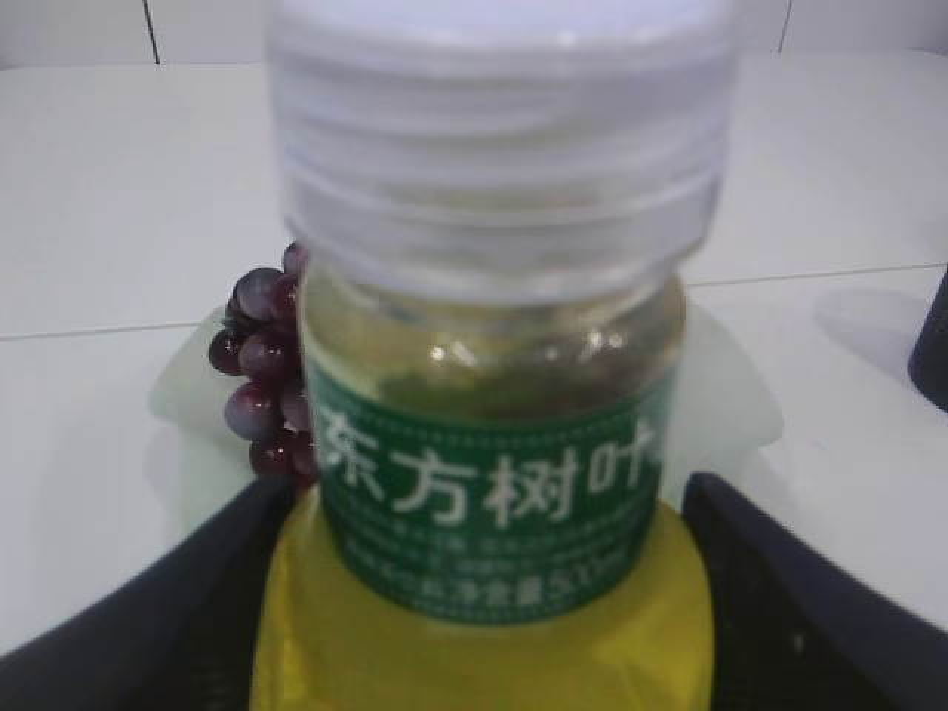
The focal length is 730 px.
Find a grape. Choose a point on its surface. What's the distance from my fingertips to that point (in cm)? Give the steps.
Where the fingertips would meet: pixel (488, 523), depth ~ 12.0 cm
Grape: pixel (252, 411), depth ~ 23.3 cm
Forward = object depth - fingertip depth = 23.3 - 12.0 = 11.3 cm
Right of the fingertips ~ -7.3 cm
Down from the fingertips ~ -0.6 cm
Straight-line distance = sqrt(forward**2 + right**2 + down**2) = sqrt(11.3**2 + (-7.3)**2 + (-0.6)**2) = 13.5 cm
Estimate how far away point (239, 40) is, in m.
0.84
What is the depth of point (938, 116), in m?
0.75
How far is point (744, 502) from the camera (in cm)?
10.5
